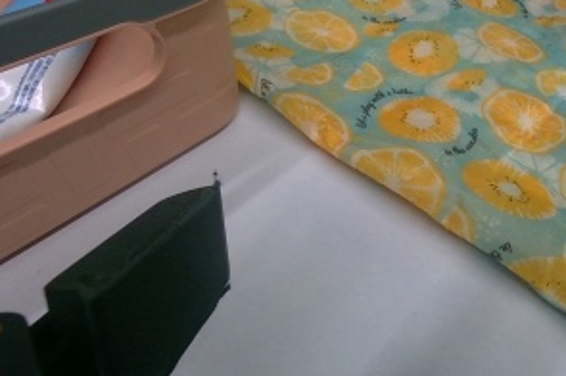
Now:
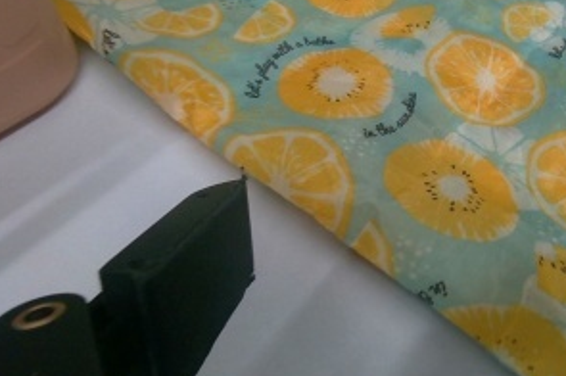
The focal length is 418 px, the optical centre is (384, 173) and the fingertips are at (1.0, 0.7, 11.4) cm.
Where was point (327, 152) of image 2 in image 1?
[423, 161]
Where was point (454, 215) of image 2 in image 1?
[513, 203]
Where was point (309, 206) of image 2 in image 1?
[413, 195]
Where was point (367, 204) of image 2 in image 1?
[455, 193]
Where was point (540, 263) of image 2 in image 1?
out of view
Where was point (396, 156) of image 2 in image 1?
[468, 167]
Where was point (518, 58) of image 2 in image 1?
[549, 107]
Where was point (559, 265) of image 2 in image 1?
out of view
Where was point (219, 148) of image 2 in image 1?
[346, 158]
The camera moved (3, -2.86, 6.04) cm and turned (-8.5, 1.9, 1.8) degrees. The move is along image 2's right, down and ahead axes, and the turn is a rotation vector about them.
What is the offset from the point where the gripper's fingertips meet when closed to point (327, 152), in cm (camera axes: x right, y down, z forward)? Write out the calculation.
In image 1: (423, 161)
Lens distortion: small
Corrected for the turn = (423, 161) rotated by (8.5, -1.9, -1.8) degrees = (408, 97)
Disparity in x = 408 - 327 = 81 px
Pixels from centre = 408 - 384 = 24 px
Depth = (focal length · move right - pixels from centre · move ahead) / disparity = (418 · 3 - 24 · 6.04) / 81 = (1254 - 144.96) / 81 = 1109.04 / 81 = 13.7 cm
Right of the camera = (x - centre x) · depth / focal length = (327 - 384) · 13.7 / 418 = -1.9 cm
Down from the camera = (y - centre y) · depth / focal length = (152 - 173) · 13.7 / 418 = -0.7 cm
From the fingertips = (right, down, depth) - fingertips = (-1.9, -0.7, 13.7) - (1.0, 0.7, 11.4) = (-2.9, -1.4, 2.3) cm
Between the fingers? no
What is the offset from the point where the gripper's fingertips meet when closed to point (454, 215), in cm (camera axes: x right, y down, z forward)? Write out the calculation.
In image 1: (513, 203)
Lens distortion: small
Corrected for the turn = (513, 203) rotated by (8.5, -1.9, -1.8) degrees = (498, 137)
Disparity in y = 137 - 215 = -78 px
Pixels from centre = 137 - 173 = -36 px
Depth = (focal length · move down - pixels from centre · move ahead) / disparity = (418 · (-2.86) - (-36) · 6.04) / (-78) = (-1195.48 - (-217.44)) / (-78) = -978.04 / (-78) = 12.5 cm
Right of the camera = (x - centre x) · depth / focal length = (454 - 384) · 12.5 / 418 = 2.1 cm
Down from the camera = (y - centre y) · depth / focal length = (215 - 173) · 12.5 / 418 = 1.3 cm
From the fingertips = (right, down, depth) - fingertips = (2.1, 1.3, 12.5) - (1.0, 0.7, 11.4) = (1.1, 0.6, 1.1) cm
Between the fingers? maybe
